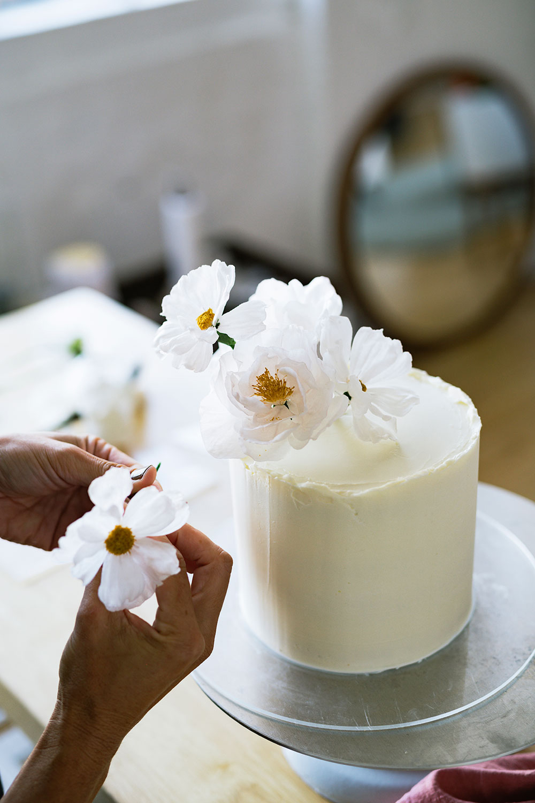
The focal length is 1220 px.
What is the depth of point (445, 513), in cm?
73.0
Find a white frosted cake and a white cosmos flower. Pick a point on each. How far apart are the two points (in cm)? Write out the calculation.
White frosted cake: at (363, 539), depth ≈ 71.6 cm
White cosmos flower: at (269, 396), depth ≈ 67.7 cm
Difference across the image ≈ 9.9 cm
Depth difference = 71.6 - 67.7 = 3.9 cm
Distance = sqrt(difference across the image^2 + depth difference^2) = sqrt(9.9^2 + 3.9^2) = 10.6 cm
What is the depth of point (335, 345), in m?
0.684
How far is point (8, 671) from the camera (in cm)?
87.8
